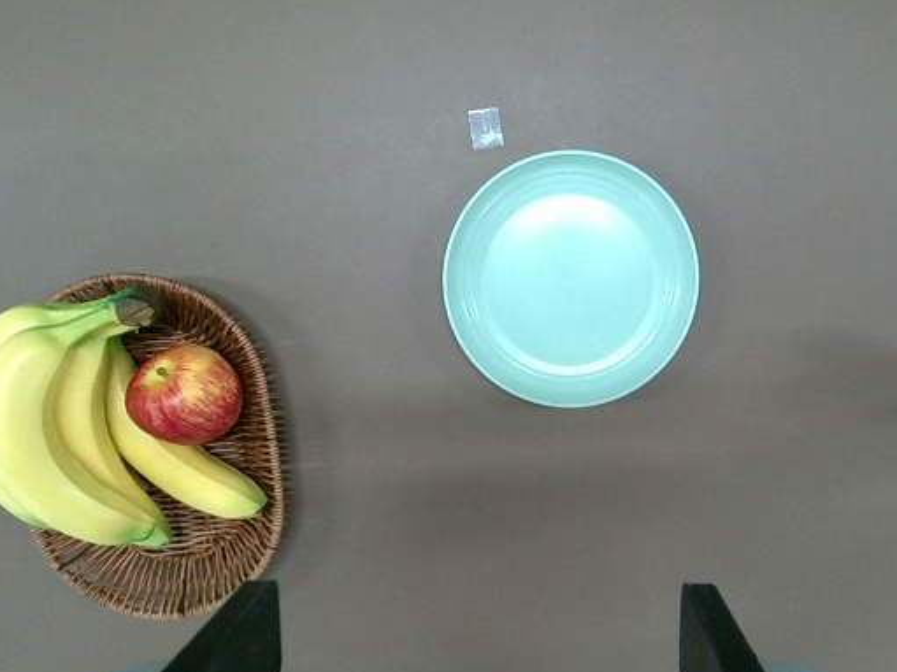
Prompt: how far should the hand go to the side and up or down to be in front of the mint-green plate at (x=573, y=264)
Response: Right by 4.8 cm; up by 9.0 cm.

Prompt: I'm the arm. In my wrist camera, how far is the small white scrap at (x=487, y=132) above or below where I'm pointing?
Response: Up by 19.3 cm.

Prompt: Give the horizontal offset in the image from the fingertips to the red-yellow apple.
Response: Left by 23.3 cm.

